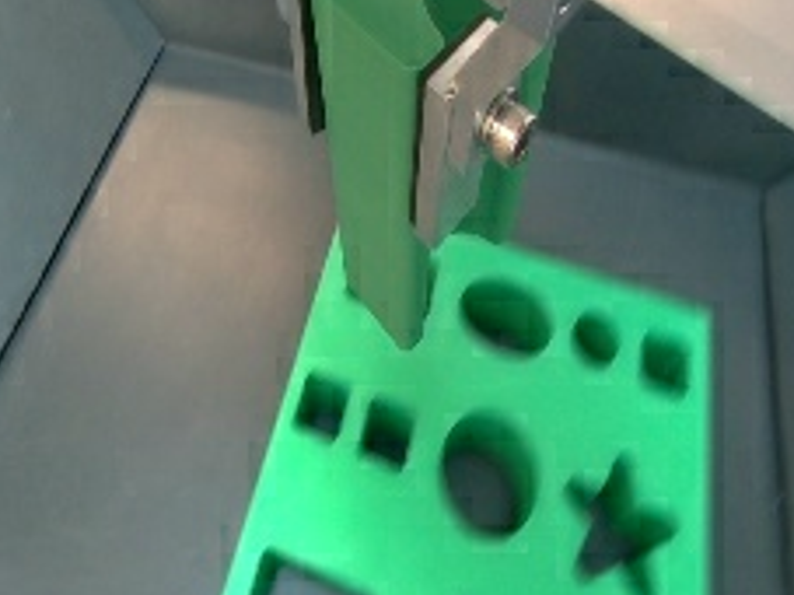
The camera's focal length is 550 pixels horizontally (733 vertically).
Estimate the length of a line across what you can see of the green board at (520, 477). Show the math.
Actual size ≈ 24.1 cm
Edge pixels: (260, 477), (708, 477)
Size in pixels = 708 − 260 = 448 px
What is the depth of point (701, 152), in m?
0.410
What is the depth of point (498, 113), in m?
0.107
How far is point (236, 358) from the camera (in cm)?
38.1
